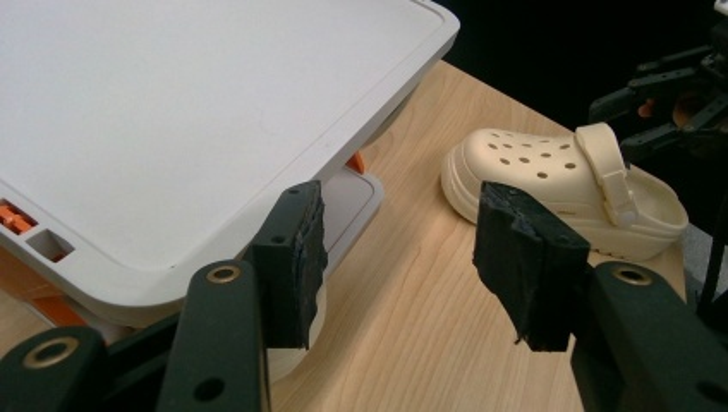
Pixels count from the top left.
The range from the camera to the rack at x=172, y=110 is 12.8 cm.
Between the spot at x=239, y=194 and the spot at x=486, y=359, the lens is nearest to the spot at x=239, y=194.
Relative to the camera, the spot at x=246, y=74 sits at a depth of 15.0 cm.
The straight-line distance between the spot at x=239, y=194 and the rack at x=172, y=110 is 4.4 cm.
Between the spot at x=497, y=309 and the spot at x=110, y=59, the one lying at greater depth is the spot at x=497, y=309.
